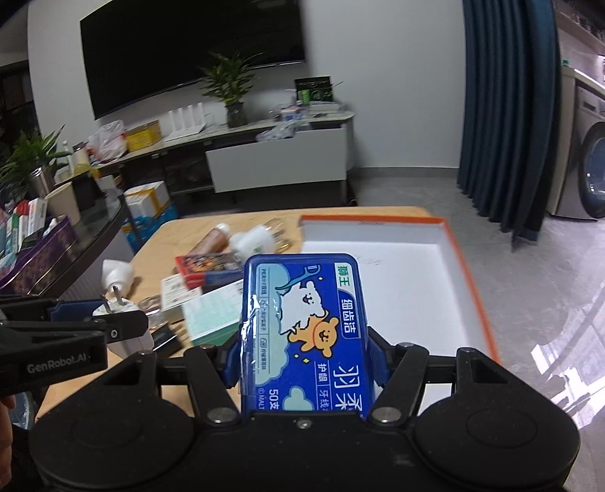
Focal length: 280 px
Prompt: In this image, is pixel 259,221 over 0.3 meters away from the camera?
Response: yep

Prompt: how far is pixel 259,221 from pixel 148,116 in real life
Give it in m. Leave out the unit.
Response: 1.49

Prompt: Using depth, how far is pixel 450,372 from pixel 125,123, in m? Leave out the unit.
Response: 2.06

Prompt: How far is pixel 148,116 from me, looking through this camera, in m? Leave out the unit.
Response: 1.39

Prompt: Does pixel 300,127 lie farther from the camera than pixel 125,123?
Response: nope

